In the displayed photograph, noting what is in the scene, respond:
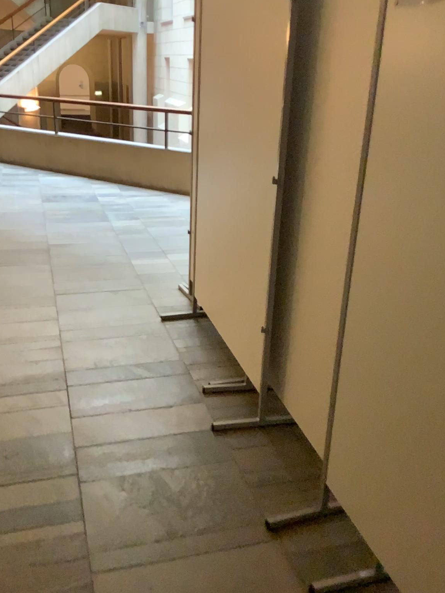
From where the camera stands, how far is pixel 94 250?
4.86 metres

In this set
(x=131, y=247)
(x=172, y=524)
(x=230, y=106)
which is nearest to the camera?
(x=172, y=524)

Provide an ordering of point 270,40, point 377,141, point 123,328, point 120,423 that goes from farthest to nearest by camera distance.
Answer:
point 123,328
point 120,423
point 270,40
point 377,141

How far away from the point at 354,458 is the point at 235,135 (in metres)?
1.49

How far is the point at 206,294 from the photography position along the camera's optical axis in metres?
3.33

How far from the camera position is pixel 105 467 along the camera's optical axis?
2.31 m

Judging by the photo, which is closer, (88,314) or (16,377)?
(16,377)

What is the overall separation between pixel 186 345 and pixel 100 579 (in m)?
1.64

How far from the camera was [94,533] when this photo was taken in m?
1.98

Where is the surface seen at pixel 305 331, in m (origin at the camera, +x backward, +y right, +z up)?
(-2.27, 0.30, -0.13)

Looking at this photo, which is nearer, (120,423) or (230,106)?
(120,423)

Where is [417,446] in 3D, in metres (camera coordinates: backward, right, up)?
(-1.51, 0.48, -0.37)

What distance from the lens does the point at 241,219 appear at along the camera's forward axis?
264 cm

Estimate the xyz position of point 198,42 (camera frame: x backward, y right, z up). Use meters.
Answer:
(-3.09, -0.12, 1.27)

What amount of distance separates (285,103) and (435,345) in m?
1.13

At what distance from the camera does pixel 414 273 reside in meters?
1.48

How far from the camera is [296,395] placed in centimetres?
238

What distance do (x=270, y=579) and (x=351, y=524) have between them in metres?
0.37

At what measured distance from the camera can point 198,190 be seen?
332 centimetres

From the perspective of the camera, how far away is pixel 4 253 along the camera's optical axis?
15.4ft

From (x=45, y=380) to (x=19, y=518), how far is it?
966mm

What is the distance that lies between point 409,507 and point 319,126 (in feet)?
3.98
